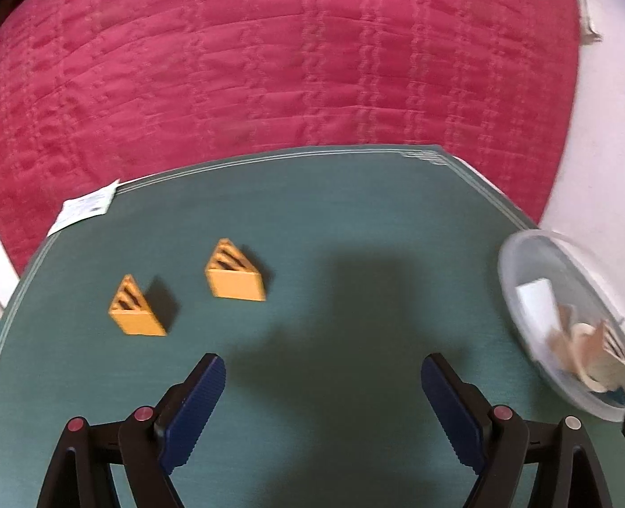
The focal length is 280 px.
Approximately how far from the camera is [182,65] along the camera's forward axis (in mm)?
352

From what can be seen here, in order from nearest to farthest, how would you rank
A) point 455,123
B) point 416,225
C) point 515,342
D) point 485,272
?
point 515,342 < point 485,272 < point 416,225 < point 455,123

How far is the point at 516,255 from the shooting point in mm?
205

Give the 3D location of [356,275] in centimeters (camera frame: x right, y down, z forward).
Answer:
(3.7, 1.8, 23.2)

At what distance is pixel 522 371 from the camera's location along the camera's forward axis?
14.9 centimetres

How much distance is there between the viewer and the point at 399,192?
0.346 meters

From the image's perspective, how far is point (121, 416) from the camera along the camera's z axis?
13.1cm

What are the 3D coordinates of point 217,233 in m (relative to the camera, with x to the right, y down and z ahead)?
(-0.102, -0.023, 0.283)

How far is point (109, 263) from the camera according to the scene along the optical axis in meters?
0.254

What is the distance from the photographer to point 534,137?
1.669 feet

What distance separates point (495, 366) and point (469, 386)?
0.400 feet

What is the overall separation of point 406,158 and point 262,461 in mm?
468

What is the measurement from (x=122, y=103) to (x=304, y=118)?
0.346 meters

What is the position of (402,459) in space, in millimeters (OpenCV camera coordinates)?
(50, 115, 118)

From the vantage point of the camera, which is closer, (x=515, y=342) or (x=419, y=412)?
(x=419, y=412)

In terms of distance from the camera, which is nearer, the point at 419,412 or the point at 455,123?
the point at 419,412

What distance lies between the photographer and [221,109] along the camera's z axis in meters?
0.418

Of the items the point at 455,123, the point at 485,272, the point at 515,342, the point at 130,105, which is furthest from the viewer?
the point at 455,123

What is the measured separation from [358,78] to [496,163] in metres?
0.402

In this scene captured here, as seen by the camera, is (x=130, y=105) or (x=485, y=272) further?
(x=130, y=105)

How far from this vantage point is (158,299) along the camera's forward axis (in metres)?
0.214

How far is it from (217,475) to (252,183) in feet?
1.117

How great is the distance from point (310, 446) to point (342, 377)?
5.0cm
